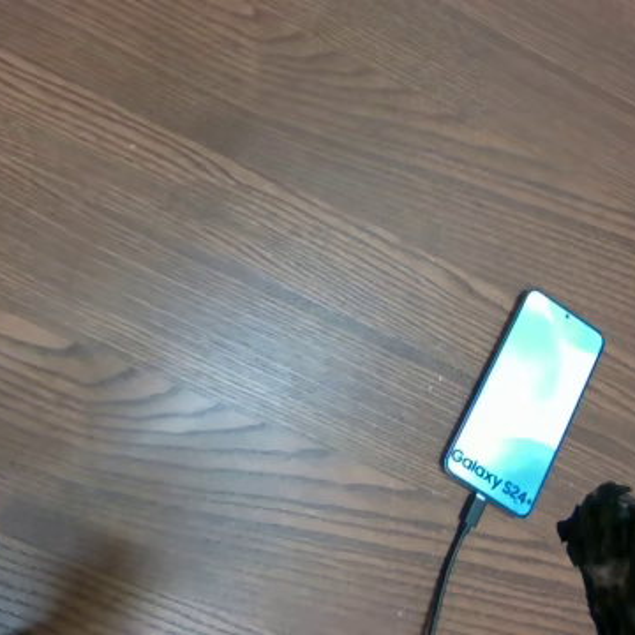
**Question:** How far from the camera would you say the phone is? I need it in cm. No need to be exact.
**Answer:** 42

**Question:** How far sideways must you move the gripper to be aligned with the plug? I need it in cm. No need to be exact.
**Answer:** right 15

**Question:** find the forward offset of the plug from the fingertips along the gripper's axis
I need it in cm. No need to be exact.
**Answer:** 23

